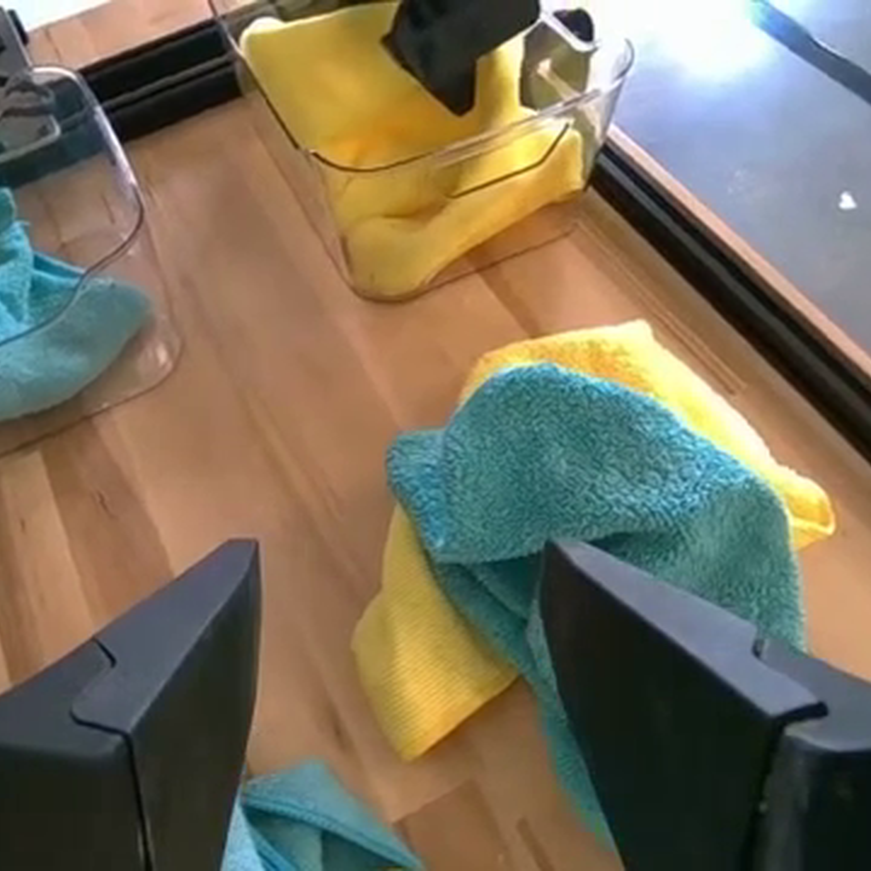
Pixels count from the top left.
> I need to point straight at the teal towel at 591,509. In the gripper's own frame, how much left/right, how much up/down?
Move the gripper 8.1 centimetres right and 7.0 centimetres down.
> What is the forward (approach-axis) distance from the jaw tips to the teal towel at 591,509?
Estimated 16.3 centimetres.
